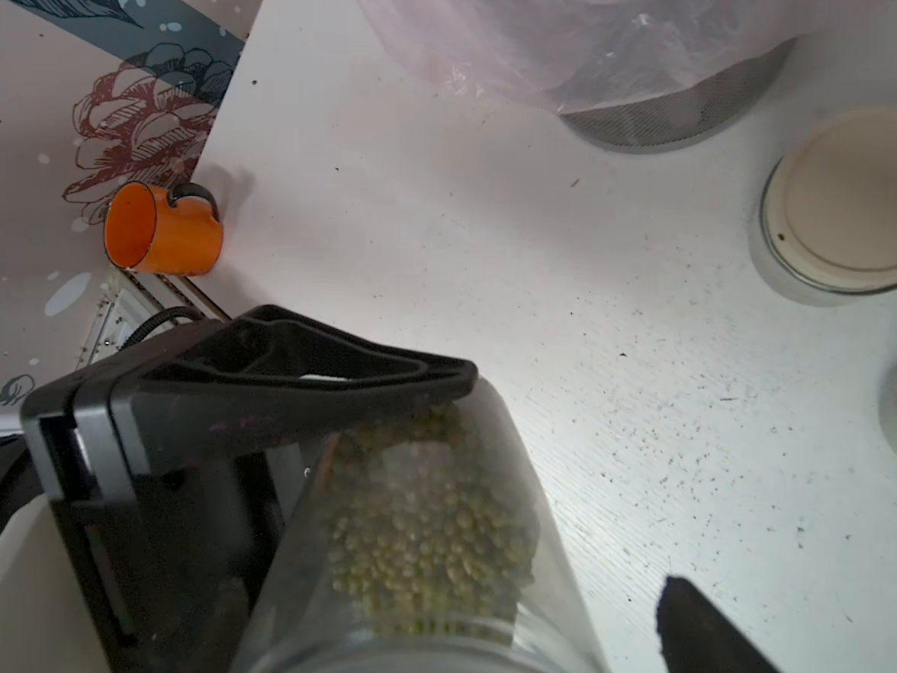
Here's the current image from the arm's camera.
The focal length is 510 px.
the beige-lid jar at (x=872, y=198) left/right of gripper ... right
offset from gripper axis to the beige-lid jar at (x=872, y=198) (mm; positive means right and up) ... (196, 25)
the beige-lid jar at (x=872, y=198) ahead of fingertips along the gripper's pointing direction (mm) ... 175
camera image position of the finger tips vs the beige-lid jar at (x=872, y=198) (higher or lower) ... lower
